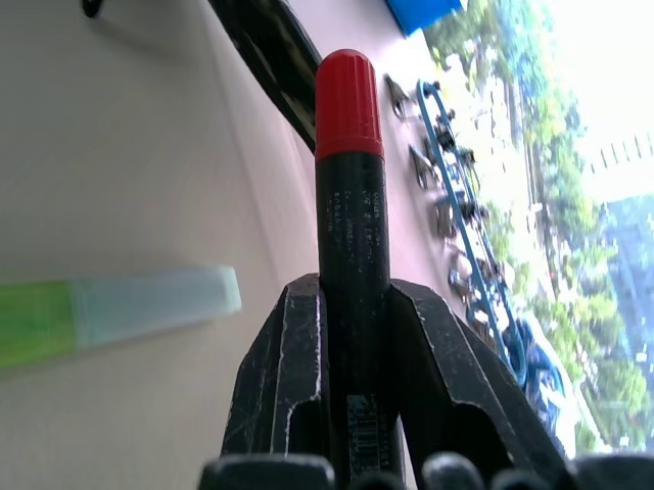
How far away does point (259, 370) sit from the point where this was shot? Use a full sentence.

Point (259, 370) lies at roughly 6.3 centimetres from the camera.

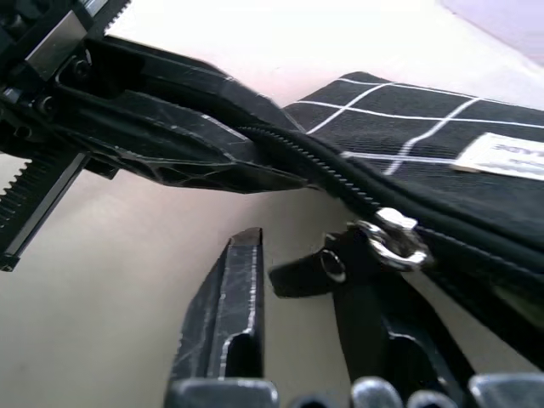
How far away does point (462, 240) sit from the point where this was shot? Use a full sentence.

Point (462, 240) lies at roughly 6.1 centimetres from the camera.

